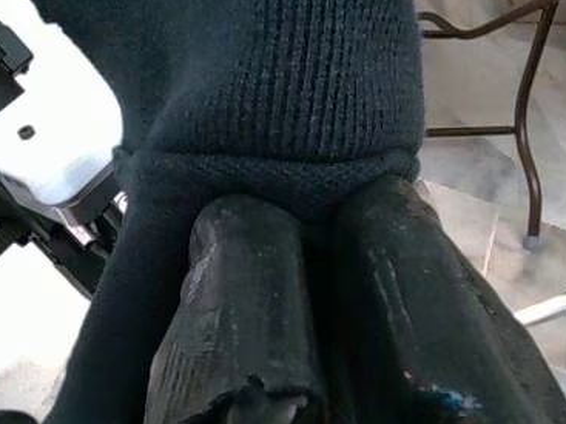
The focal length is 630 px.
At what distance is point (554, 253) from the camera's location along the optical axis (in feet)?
3.882

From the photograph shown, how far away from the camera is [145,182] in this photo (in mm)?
88

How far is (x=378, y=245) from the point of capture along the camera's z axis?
71 millimetres

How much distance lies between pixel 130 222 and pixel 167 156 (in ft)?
0.046

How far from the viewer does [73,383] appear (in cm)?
11.3

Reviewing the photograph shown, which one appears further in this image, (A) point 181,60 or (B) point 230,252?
(A) point 181,60

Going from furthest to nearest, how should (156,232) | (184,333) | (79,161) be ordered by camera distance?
(79,161) → (156,232) → (184,333)

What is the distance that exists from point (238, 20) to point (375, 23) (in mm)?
19

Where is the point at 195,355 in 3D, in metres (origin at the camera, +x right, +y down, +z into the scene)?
(-0.009, 0.014, 0.061)

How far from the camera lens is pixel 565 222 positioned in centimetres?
123.2

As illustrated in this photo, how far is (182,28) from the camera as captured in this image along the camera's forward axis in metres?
0.096

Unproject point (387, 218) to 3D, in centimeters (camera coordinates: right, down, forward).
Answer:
(1.2, 0.1, 7.5)

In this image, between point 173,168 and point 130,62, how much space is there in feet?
0.131

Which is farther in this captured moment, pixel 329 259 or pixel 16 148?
pixel 16 148

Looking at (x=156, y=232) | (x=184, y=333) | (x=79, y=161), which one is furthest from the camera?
(x=79, y=161)

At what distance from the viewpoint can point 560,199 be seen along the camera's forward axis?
1262mm

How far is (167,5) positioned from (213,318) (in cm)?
5.9

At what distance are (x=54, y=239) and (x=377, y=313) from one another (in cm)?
21.7

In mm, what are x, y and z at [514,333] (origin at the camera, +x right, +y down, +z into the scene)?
(23, 12, 63)

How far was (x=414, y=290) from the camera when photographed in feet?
0.208

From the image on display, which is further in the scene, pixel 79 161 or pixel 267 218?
pixel 79 161

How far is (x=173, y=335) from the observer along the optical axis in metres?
0.065
